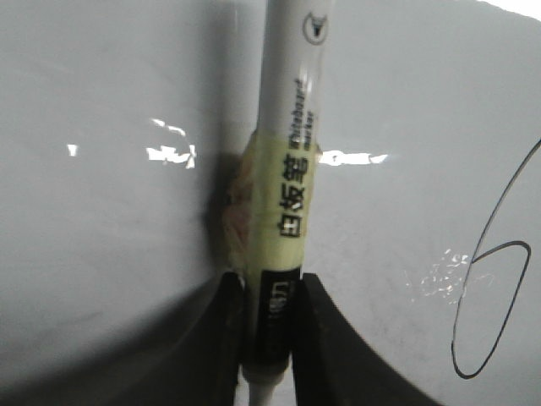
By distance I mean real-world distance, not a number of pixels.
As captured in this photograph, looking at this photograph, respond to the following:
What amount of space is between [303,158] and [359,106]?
5.2cm

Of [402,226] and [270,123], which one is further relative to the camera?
[402,226]

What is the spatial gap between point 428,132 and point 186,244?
0.094 m

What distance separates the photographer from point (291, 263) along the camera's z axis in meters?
0.095

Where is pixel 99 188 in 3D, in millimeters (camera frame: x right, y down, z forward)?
(-42, 1, 103)

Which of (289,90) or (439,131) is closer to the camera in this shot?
(289,90)

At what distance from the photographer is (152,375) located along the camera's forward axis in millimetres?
68

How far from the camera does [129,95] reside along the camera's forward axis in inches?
4.02

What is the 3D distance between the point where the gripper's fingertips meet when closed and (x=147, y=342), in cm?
3.6

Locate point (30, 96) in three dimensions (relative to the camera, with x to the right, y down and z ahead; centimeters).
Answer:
(-5.3, -2.0, 9.3)

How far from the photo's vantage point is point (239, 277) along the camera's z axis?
0.108 m

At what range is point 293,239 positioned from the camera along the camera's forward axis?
94 millimetres

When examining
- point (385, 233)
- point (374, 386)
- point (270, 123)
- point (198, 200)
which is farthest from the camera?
point (385, 233)

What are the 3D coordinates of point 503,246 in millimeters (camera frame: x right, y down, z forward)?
(101, 26, 183)

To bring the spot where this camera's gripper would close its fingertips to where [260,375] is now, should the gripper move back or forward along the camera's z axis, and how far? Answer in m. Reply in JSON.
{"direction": "back", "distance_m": 0.019}

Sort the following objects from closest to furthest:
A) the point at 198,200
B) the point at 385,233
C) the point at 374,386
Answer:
the point at 374,386, the point at 198,200, the point at 385,233

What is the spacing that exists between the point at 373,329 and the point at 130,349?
0.087 m

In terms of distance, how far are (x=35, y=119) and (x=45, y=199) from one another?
0.72 inches

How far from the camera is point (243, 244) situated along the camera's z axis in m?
0.104

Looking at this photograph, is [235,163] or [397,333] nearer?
[235,163]

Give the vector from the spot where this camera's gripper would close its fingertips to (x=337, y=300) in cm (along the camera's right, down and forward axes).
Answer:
(2.4, 0.7, 2.9)

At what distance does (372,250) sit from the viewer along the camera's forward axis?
0.149 metres

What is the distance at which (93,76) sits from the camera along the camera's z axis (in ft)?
0.321

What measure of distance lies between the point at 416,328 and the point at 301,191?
107mm

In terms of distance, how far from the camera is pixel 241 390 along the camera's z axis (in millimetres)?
130

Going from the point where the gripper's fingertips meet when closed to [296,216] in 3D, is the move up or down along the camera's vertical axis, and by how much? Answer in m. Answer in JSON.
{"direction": "up", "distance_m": 0.026}

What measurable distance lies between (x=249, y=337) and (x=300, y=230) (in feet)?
0.091
